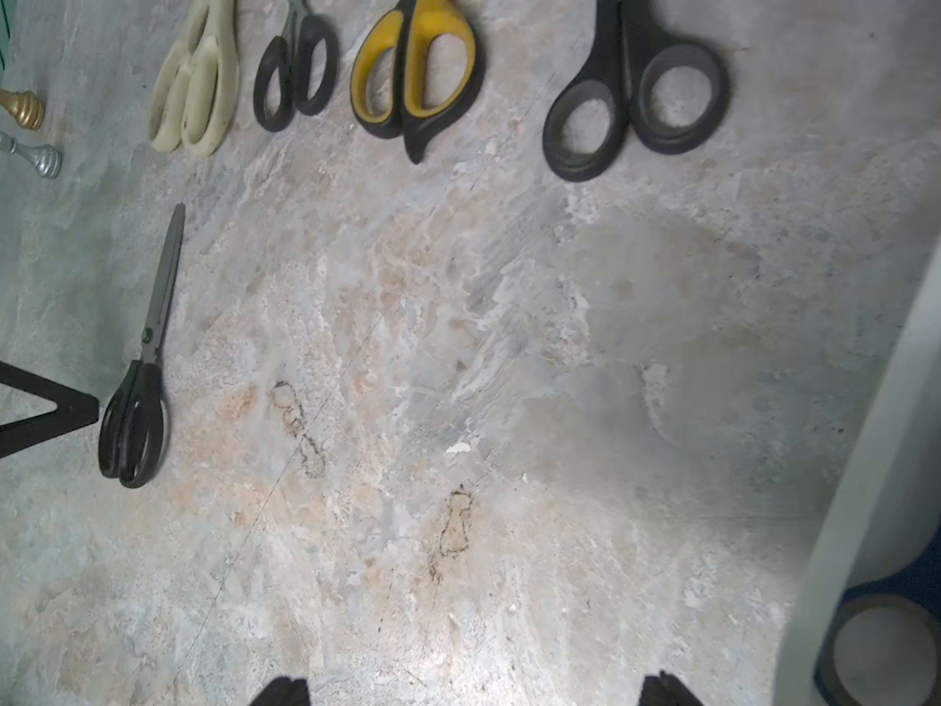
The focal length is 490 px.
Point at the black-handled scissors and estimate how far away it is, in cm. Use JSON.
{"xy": [656, 52], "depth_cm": 16.9}
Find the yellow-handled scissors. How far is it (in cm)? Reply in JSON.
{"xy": [411, 34], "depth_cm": 21.2}
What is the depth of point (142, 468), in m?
0.29
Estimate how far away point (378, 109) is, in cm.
22.9
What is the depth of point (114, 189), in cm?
33.5
